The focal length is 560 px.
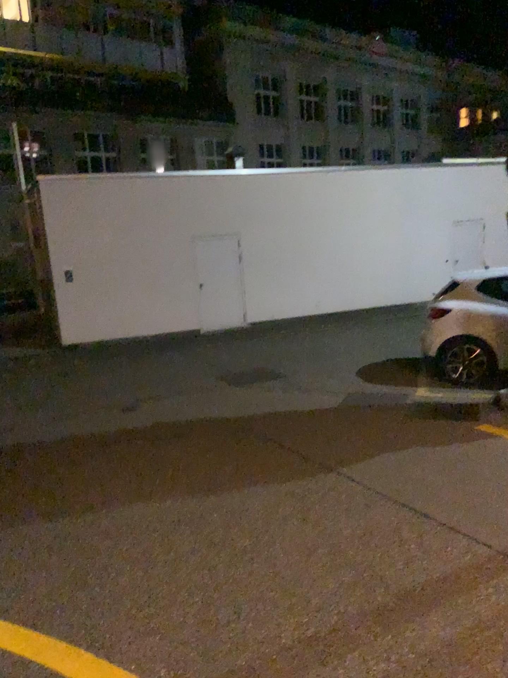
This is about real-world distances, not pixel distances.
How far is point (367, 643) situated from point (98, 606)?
142cm

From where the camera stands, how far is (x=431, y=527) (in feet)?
11.5

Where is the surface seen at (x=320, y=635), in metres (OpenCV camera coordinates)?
(0.32, 1.43, 2.66)

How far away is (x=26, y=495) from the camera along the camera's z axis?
177 inches

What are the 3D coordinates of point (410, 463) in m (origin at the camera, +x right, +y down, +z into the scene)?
(1.25, 1.05, 4.50)

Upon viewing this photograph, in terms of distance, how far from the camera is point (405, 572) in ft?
10.1

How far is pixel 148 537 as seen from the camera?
12.1 feet

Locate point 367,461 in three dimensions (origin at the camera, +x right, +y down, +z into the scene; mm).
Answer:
(945, 1062, 4645)

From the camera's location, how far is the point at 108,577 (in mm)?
3275

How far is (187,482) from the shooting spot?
15.0 feet

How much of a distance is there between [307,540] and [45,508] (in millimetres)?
2039

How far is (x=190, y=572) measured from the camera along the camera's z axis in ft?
10.7

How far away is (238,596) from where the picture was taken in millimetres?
2996

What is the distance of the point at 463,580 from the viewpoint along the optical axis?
9.71 ft
